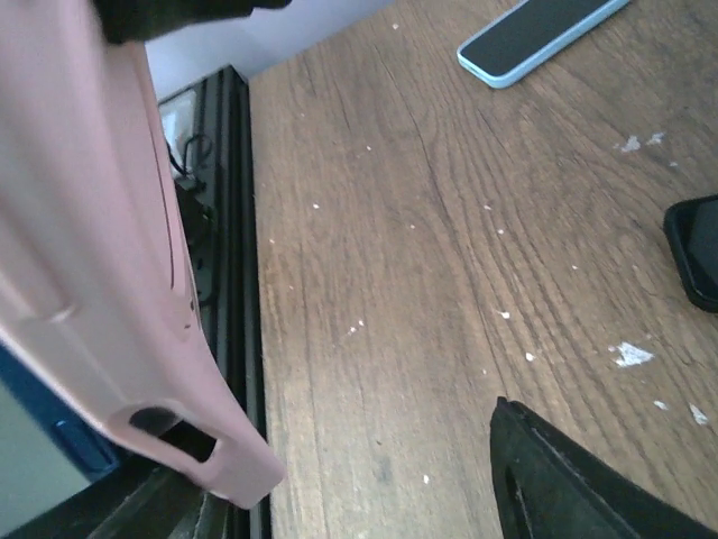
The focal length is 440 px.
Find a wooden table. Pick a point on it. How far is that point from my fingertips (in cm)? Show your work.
Where the fingertips would meet: at (364, 427), depth: about 9.5 cm
Wooden table: at (427, 281), depth: about 34.1 cm
Forward = object depth - fingertip depth = 34.1 - 9.5 = 24.6 cm
Right of the fingertips: about 5.4 cm
Down from the fingertips: about -2.5 cm
Straight-line distance = sqrt(forward^2 + right^2 + down^2) = sqrt(24.6^2 + 5.4^2 + (-2.5)^2) = 25.3 cm
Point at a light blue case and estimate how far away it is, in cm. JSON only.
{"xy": [539, 34], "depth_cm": 40.2}
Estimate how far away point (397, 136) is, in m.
0.430
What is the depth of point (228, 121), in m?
0.566
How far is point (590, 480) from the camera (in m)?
0.062
